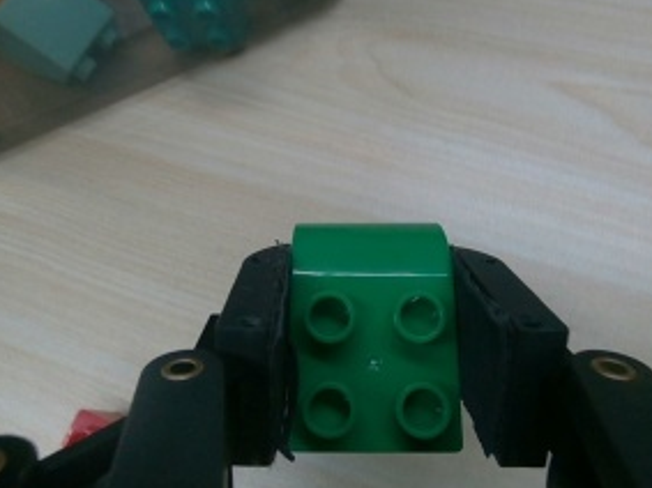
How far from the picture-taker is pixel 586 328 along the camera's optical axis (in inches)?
5.96

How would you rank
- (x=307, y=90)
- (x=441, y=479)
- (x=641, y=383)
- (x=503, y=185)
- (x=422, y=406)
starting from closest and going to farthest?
(x=641, y=383) → (x=422, y=406) → (x=441, y=479) → (x=503, y=185) → (x=307, y=90)

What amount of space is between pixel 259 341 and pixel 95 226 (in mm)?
135

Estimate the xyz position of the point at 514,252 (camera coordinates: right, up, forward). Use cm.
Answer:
(6.1, -0.3, 16.3)

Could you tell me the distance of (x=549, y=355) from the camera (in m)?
0.073

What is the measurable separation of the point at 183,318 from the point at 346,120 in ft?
0.303

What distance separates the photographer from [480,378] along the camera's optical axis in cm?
8.2

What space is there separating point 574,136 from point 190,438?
16.7 centimetres

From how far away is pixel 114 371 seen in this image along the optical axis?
0.163 metres

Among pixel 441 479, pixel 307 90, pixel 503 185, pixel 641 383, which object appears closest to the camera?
pixel 641 383

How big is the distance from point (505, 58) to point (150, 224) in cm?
14.6

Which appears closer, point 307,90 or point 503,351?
point 503,351

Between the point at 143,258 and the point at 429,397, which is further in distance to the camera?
the point at 143,258

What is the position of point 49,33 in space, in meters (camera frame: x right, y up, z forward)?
(-0.088, 0.067, 0.159)

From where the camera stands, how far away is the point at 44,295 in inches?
6.93

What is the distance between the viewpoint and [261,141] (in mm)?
189

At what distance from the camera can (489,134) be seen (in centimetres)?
17.9

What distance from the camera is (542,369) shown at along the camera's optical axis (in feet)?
0.241

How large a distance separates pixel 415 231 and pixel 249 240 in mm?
80

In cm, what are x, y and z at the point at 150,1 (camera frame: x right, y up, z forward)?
(-5.8, 8.0, 16.6)

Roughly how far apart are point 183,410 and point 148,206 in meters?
0.136

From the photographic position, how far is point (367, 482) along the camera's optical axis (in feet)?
0.470

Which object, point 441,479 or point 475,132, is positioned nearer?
point 441,479
